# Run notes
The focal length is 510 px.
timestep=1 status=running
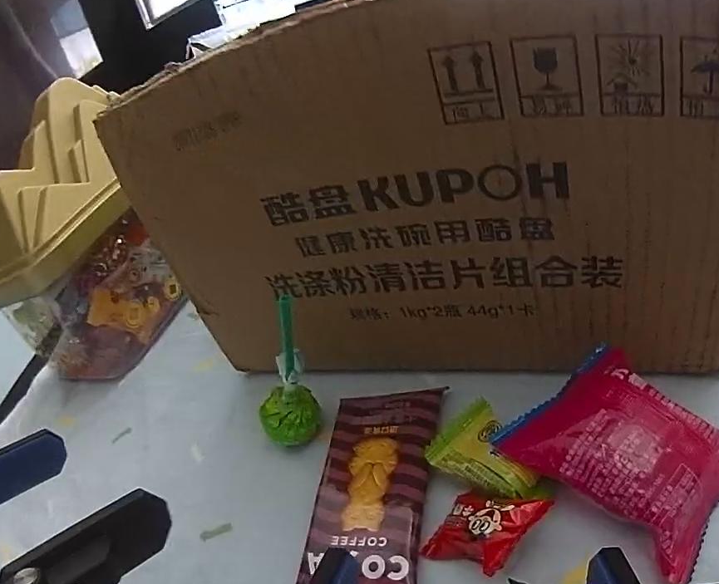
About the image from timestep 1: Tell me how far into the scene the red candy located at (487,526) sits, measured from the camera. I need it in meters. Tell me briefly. Approximately 0.132 m.
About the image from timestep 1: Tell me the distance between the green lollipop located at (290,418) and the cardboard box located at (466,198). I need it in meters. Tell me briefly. Approximately 0.109 m.
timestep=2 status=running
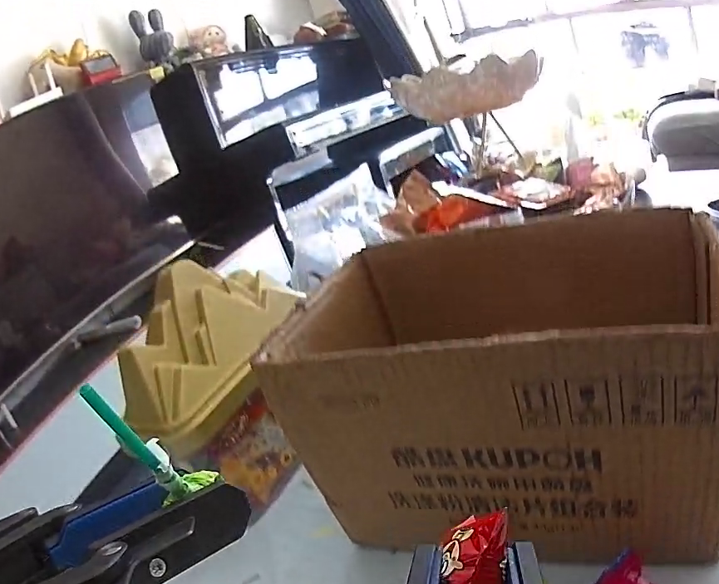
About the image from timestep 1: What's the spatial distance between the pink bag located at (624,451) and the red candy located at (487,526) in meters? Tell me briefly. Close to 0.046 m.
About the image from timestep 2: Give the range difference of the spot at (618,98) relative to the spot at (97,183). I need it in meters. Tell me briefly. It's 1.877 m deeper.
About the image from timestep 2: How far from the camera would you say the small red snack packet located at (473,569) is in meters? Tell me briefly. About 0.101 m from the camera.
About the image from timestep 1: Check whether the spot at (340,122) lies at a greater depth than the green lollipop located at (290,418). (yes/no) No
